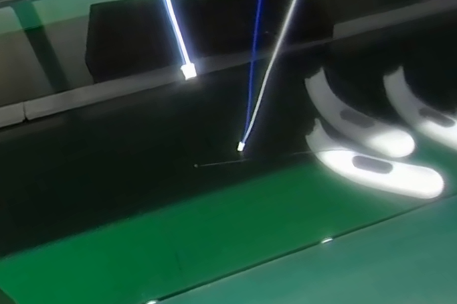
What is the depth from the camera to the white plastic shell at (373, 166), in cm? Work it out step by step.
Edge pixels: (306, 135), (440, 194)
Physical size across the view ≈ 21.8 cm
Size in the image = √((440 - 306)² + (194 - 135)²) = 146 px
Focal length ≈ 420 px
Distance = focal length · physical size / size in the image = 420 · 21.8 / 146 = 62.7 cm
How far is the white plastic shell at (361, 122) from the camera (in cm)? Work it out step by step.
Edge pixels: (305, 79), (406, 156)
Physical size across the view ≈ 21.1 cm
Size in the image = √((406 - 305)² + (156 - 79)²) = 127 px
Distance = focal length · physical size / size in the image = 420 · 21.1 / 127 = 69.8 cm
